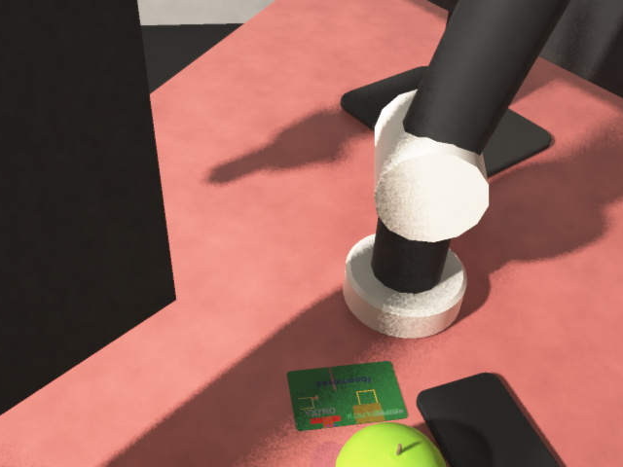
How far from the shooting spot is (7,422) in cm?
48.1

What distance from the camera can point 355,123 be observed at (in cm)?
80.5

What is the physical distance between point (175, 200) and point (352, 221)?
184 mm

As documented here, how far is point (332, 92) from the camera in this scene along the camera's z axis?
33.71 inches

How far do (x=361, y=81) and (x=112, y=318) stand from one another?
1.886ft

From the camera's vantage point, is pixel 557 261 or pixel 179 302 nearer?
pixel 179 302

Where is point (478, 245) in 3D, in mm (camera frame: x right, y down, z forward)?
(164, 12, 651)

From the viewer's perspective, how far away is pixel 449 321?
562 mm

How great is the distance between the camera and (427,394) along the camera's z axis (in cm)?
50.8

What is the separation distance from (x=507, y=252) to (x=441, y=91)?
261mm

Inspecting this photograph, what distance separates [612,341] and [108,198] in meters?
0.44

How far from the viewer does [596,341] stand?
0.57 m

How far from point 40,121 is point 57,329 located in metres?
0.13

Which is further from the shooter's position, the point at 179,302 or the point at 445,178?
the point at 179,302

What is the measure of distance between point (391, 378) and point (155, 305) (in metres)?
0.20

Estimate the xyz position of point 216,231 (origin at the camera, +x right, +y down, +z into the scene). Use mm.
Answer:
(-93, -2, 648)

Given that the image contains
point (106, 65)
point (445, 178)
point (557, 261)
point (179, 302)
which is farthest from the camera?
point (557, 261)

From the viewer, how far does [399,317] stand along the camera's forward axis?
539 mm

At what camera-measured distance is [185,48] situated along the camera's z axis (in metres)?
2.75

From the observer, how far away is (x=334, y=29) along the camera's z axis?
0.99 meters

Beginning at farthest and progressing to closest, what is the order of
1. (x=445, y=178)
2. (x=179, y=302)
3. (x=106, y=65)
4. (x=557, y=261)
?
(x=557, y=261)
(x=179, y=302)
(x=445, y=178)
(x=106, y=65)

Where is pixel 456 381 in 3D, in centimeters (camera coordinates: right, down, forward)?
(11.3, 11.6, 51.9)
